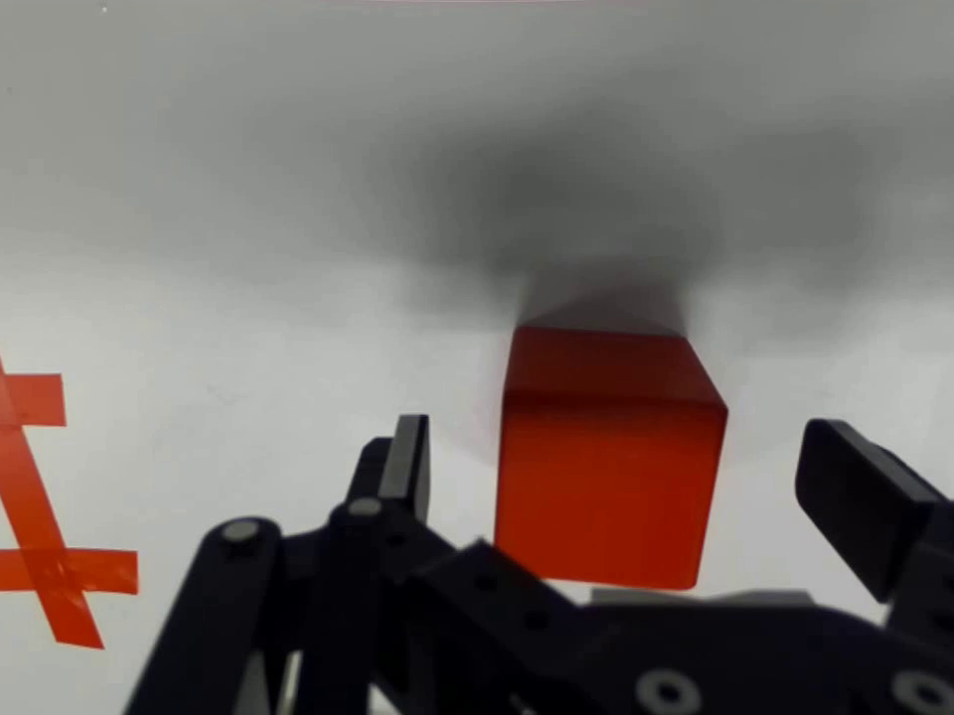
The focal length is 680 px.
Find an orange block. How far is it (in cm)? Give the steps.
Position in the image: (610, 497)
Endpoints: (500, 450), (716, 466)
Span in pixels = √((716 - 500)² + (466 - 450)²) = 217 px
Physical span ≈ 4.8 cm
Depth = focal length × physical span / span in pixels = 680 × 4.8 / 217 = 15.0 cm
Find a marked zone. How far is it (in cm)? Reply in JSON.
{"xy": [14, 467], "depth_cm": 23.1}
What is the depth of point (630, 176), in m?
0.181
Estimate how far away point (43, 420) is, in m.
0.223
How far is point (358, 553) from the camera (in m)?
0.103
